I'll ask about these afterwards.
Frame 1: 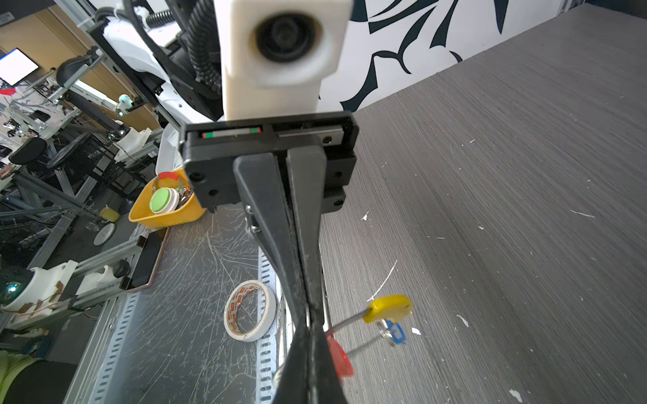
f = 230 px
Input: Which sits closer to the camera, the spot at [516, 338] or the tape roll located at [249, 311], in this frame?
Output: The spot at [516, 338].
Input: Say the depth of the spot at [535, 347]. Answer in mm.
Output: Roughly 257 millimetres.
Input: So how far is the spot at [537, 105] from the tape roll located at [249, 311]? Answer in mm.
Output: Roughly 637 millimetres.
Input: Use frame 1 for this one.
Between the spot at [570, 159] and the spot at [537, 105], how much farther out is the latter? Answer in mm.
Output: Roughly 71 millimetres.
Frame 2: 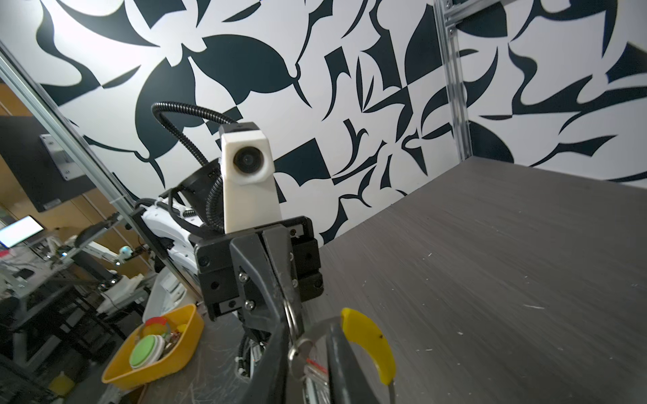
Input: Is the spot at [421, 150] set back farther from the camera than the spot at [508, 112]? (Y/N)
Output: Y.
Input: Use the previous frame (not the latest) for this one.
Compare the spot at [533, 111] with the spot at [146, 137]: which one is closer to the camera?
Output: The spot at [533, 111].
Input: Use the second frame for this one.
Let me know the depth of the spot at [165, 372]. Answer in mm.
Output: Roughly 562 millimetres.
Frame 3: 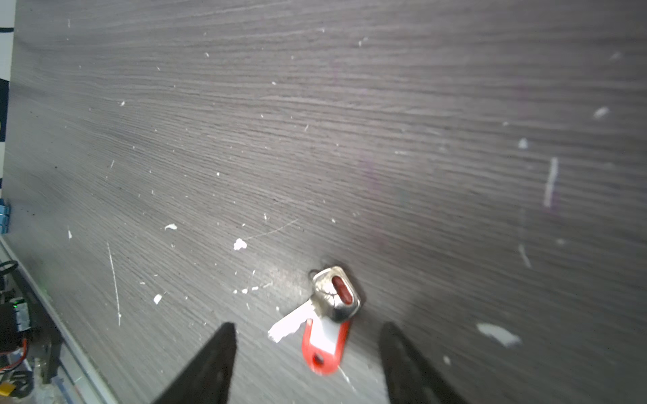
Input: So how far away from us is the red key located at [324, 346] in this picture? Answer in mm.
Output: Roughly 120 millimetres.
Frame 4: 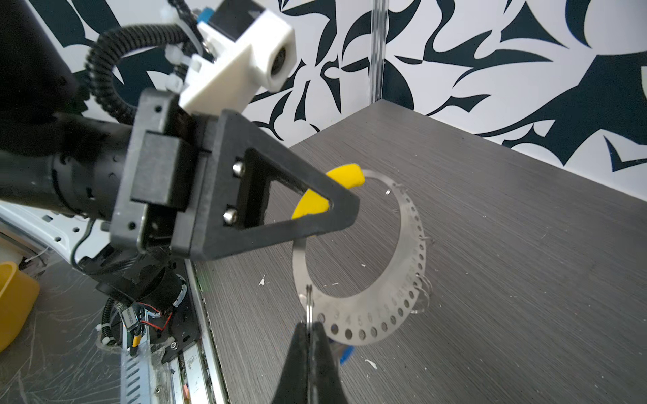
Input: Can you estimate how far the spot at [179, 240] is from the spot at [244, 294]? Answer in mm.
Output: Roughly 321 millimetres.
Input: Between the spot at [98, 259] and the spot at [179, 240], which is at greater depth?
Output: The spot at [98, 259].
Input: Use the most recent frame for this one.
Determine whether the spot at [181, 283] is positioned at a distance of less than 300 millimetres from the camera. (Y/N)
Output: N.
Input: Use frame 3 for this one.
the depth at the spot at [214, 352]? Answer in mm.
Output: Roughly 72 millimetres.
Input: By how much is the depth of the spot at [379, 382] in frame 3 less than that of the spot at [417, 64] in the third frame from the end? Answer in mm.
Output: 586 millimetres.
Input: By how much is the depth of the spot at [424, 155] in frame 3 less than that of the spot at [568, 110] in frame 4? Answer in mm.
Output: 338 millimetres.
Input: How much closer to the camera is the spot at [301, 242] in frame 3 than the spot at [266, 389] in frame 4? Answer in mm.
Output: 168 millimetres.
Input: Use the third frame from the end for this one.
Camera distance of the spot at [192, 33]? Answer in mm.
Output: Roughly 549 millimetres.
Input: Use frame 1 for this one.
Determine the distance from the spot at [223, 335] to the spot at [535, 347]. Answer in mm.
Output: Roughly 442 millimetres.
